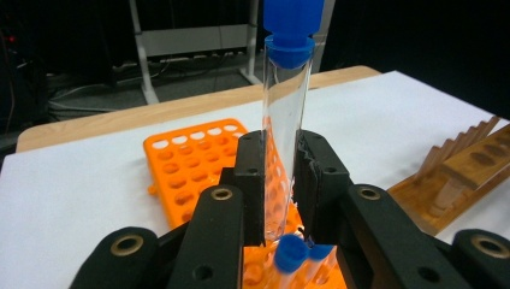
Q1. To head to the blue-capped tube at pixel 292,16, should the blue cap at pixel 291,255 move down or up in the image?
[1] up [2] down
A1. 1

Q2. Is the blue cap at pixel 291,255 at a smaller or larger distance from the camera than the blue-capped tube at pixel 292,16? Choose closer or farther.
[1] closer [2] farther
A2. 2

